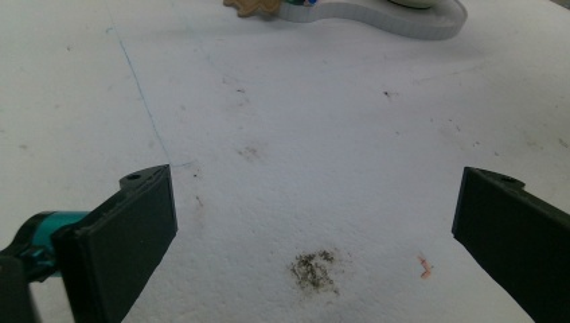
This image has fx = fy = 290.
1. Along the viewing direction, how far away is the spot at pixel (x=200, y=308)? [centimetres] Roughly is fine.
11
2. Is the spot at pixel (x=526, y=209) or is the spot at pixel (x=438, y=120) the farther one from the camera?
spot at pixel (x=438, y=120)
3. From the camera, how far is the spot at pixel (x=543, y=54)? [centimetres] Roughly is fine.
34
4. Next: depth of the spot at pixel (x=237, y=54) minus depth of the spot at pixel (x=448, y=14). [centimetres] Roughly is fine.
-10
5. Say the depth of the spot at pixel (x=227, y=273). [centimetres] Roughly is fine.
13
